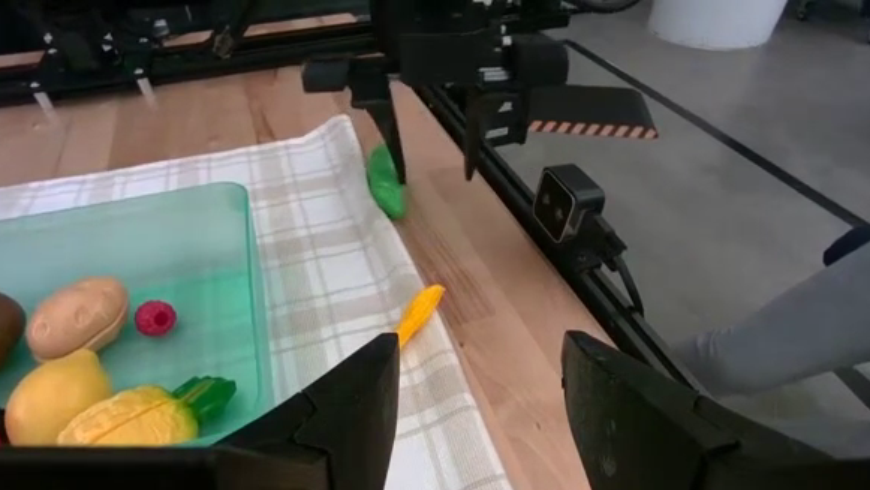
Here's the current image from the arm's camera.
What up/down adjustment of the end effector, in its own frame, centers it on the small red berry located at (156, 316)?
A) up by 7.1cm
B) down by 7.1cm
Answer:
B
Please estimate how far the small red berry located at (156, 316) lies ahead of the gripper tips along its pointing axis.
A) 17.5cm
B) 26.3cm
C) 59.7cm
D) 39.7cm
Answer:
A
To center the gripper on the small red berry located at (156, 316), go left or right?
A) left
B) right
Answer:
A
